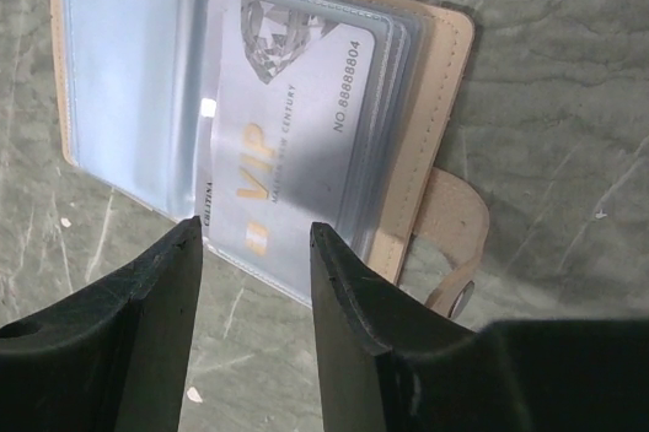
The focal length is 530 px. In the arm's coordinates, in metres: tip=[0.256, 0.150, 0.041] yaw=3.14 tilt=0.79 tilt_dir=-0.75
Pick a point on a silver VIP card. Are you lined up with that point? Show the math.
Silver VIP card: pixel (284, 131)
Spot straight below the gripper: (291, 209)
Offset right in the picture ≈ -0.003 m
Offset up in the picture ≈ 0.024 m
Picture right, in the arm's axes = (cos(yaw), sin(yaw)) = (cos(3.14), sin(3.14)) = (-1.000, 0.002)
Picture up, in the arm's axes = (-sin(yaw), cos(yaw)) = (-0.002, -1.000)
Move = offset right × picture right + offset up × picture up = -0.003 × (-1.000, 0.002) + 0.024 × (-0.002, -1.000) = (0.003, -0.024) m
Goal = tip + move = (0.256, 0.150) + (0.003, -0.024) = (0.259, 0.126) m
Distance to move = √(0.003² + (-0.024)²) = 0.024 m
Lined up (within 0.02 m)? 0.024 ≥ 0.02, so no
